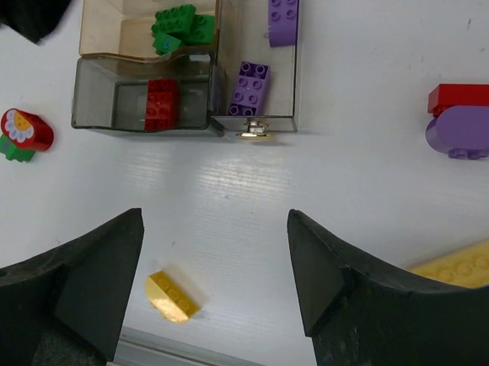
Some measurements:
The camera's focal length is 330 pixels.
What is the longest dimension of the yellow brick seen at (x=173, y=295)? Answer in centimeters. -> 6.2 centimeters
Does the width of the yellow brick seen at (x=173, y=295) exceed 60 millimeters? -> no
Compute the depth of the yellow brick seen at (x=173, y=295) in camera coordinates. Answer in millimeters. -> 356 millimeters
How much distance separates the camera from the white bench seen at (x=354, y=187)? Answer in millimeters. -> 335 millimeters
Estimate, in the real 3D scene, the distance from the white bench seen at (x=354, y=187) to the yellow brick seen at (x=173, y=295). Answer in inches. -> 8.8 inches
